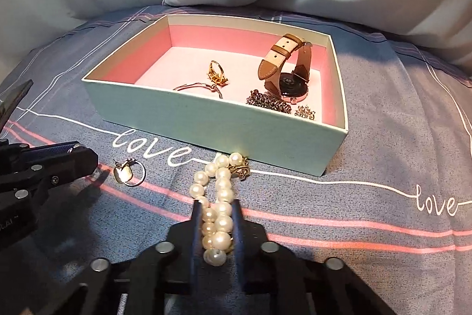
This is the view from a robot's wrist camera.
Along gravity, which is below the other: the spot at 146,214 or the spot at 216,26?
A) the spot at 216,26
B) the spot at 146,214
B
